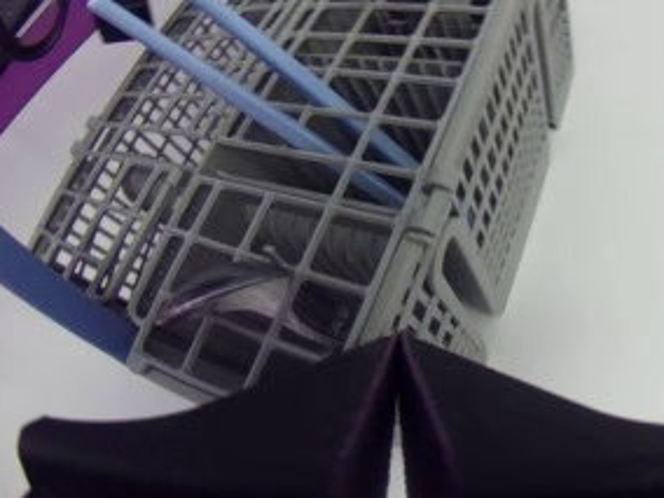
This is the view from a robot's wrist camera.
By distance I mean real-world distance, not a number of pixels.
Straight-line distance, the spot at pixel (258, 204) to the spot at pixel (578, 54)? Approx. 0.213 metres
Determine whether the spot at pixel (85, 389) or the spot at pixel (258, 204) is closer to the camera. The spot at pixel (258, 204)
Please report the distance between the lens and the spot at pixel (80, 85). Approx. 0.490 metres
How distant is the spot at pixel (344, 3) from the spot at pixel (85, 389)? Approx. 0.275 metres
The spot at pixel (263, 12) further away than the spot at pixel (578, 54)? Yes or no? No
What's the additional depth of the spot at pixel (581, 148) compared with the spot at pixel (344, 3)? Approx. 0.071 metres
